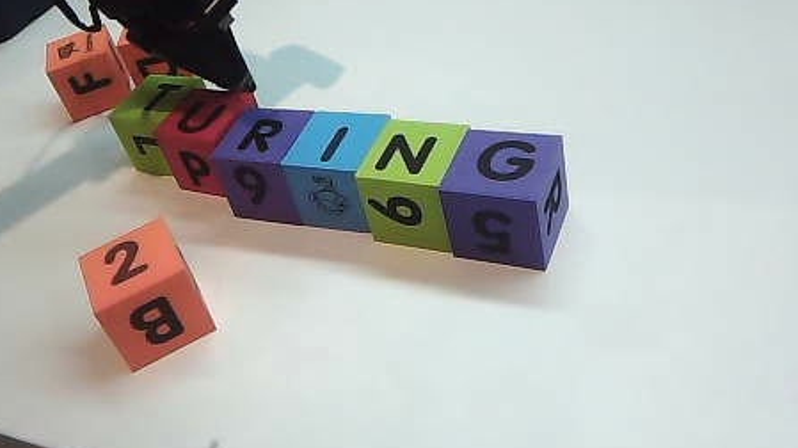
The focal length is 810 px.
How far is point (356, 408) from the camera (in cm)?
38.1
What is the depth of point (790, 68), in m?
0.478
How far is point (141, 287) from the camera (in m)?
0.408
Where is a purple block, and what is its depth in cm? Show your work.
Position in the image: (503, 189)
Edges: (499, 262), (509, 133)
Span in pixels = √((509 − 499)² + (262 − 133)²) = 129 px
Physical span ≈ 6.7 cm
Depth = focal length × physical span / span in pixels = 810 × 6.7 / 129 = 42.1 cm
